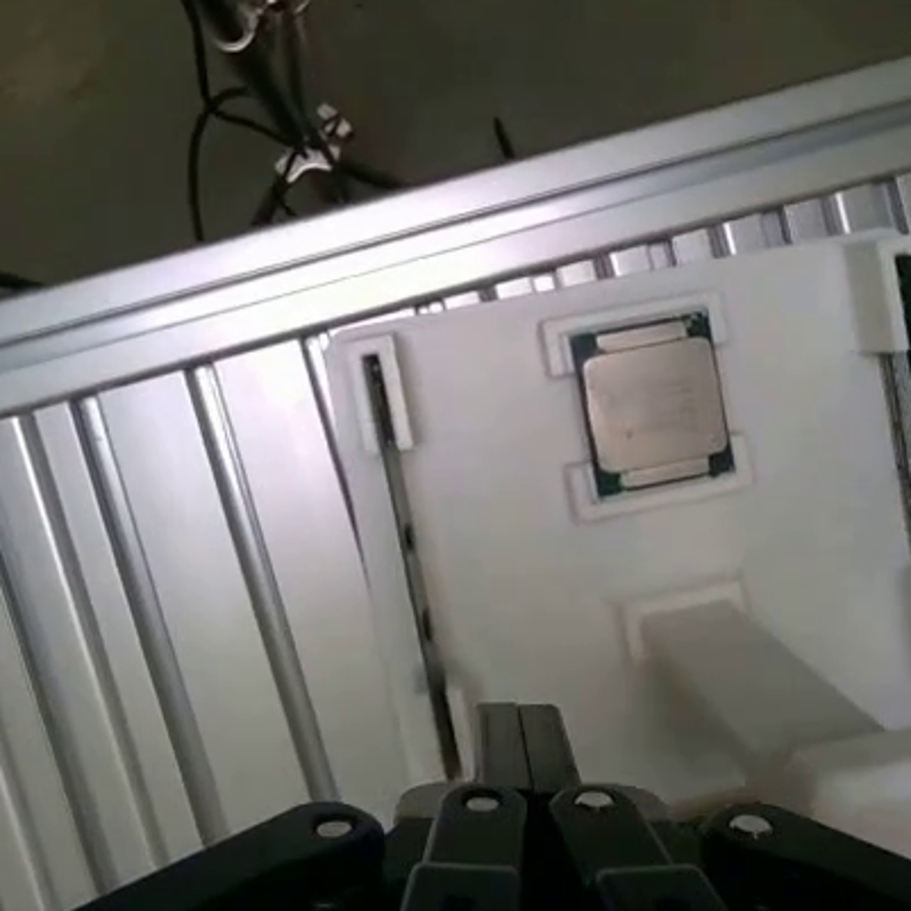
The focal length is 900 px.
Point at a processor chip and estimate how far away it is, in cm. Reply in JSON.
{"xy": [648, 375], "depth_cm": 28.0}
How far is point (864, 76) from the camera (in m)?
0.300
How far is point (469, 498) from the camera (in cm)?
29.3
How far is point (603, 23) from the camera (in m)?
1.148
